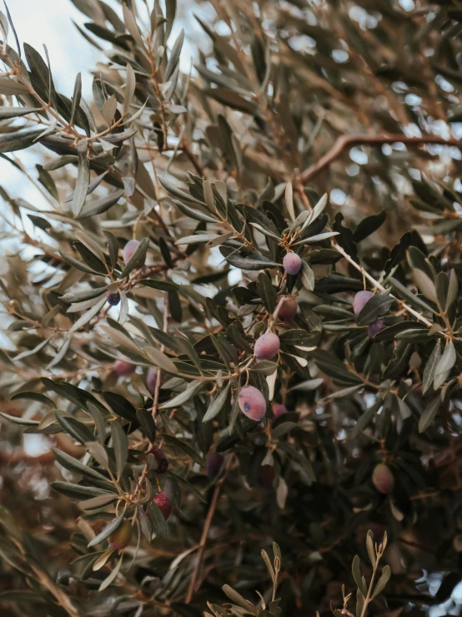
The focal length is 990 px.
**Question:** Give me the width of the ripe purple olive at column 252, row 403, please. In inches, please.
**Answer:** 0.6 in.

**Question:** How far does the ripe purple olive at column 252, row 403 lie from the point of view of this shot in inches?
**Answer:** 21.7 in.

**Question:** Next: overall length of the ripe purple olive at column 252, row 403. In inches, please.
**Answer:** 0.8 in.

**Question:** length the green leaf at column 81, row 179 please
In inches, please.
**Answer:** 1.8 in.

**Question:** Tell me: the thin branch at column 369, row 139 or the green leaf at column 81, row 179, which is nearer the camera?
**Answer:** The green leaf.

